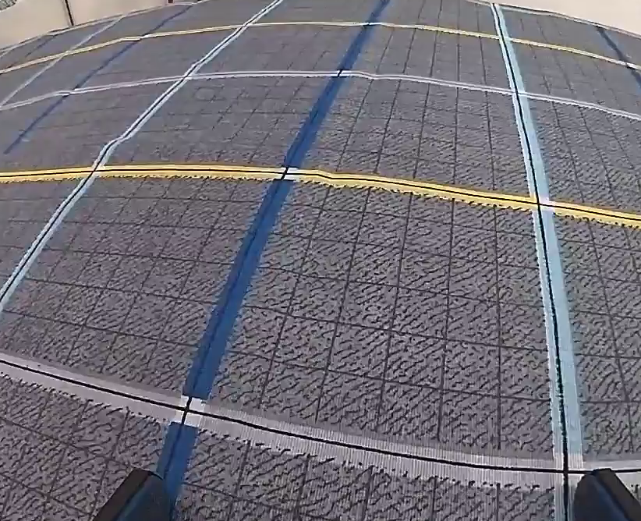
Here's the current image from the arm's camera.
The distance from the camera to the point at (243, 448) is 4.7 in.
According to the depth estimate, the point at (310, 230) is 7.0 in from the camera.
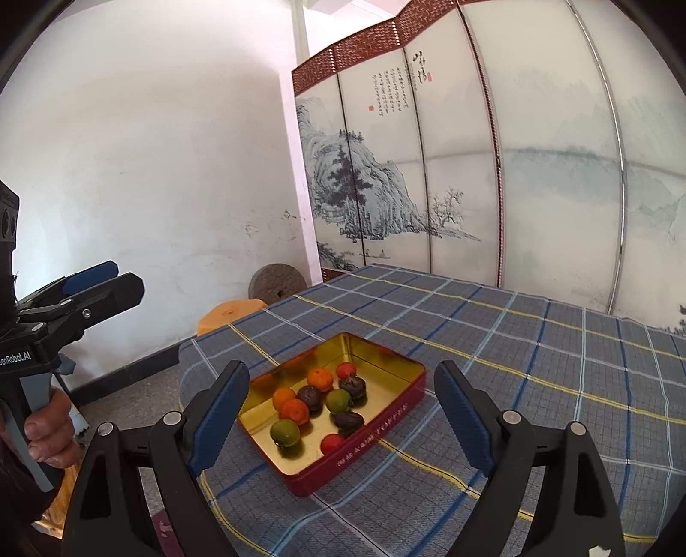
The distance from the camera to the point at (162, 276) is 56.0 in.
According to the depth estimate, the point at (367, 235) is 64.7 in from the camera.
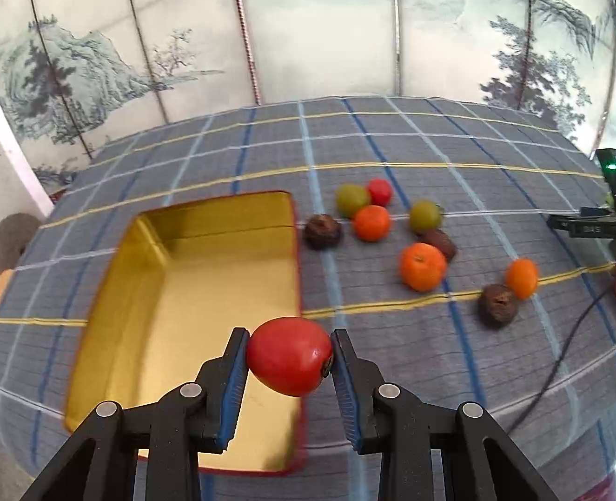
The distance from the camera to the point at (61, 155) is 41.0 in.
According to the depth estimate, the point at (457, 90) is 32.0 in from the camera.
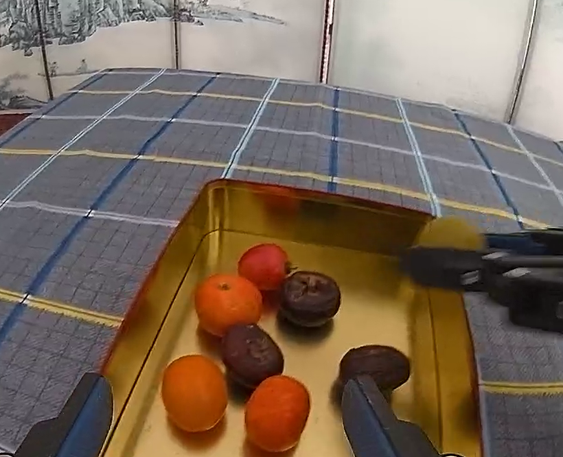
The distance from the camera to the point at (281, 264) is 10.8 in.
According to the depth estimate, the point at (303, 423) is 7.2 in from the camera.
